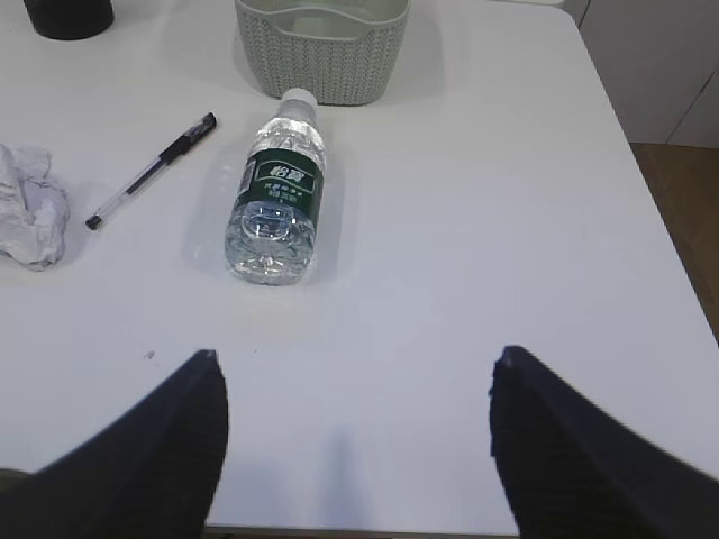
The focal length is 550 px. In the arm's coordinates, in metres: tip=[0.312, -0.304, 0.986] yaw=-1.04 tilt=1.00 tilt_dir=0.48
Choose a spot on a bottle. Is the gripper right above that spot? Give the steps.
Bottle: at (278, 191)
Spot straight below the gripper: (317, 511)
Error right in the picture ~ -0.034 m
Error up in the picture ~ 0.191 m
Picture right, in the arm's axes = (cos(yaw), sin(yaw)) = (cos(-1.04), sin(-1.04)) = (0.506, -0.862)
Picture up, in the arm's axes = (-sin(yaw), cos(yaw)) = (0.862, 0.506)
Move = error right * picture right + error up * picture up = -0.034 * (0.506, -0.862) + 0.191 * (0.862, 0.506) = (0.147, 0.126) m
New position = tip + move = (0.312, -0.304) + (0.147, 0.126) = (0.459, -0.178) m
Length of the move = sqrt(0.147**2 + 0.126**2) = 0.194 m
Lined up (within 0.02 m)? 0.194 >= 0.02, so no
